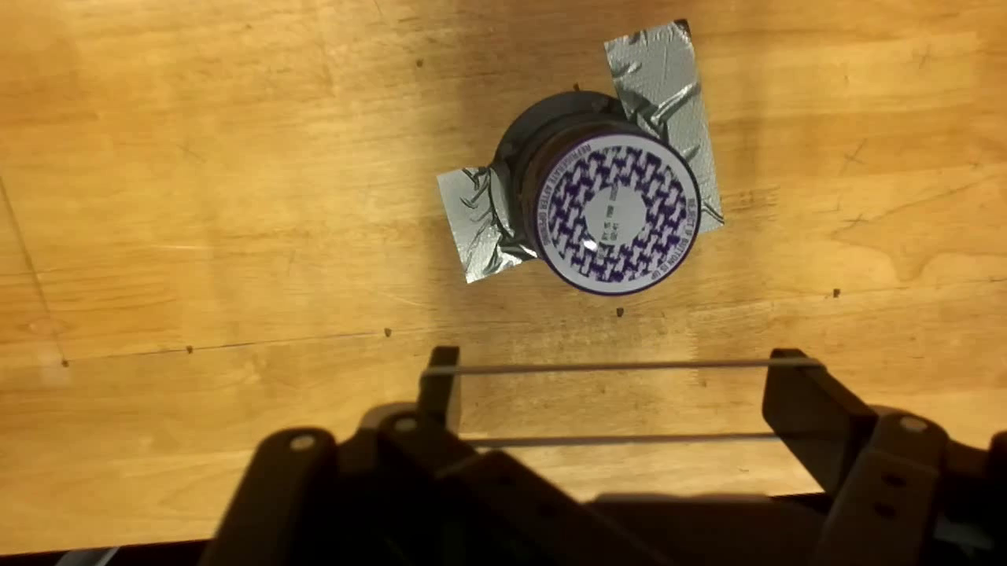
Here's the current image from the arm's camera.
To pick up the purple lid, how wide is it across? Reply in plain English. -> Something like 66 mm.
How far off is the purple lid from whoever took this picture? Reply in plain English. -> 235 mm from the camera.
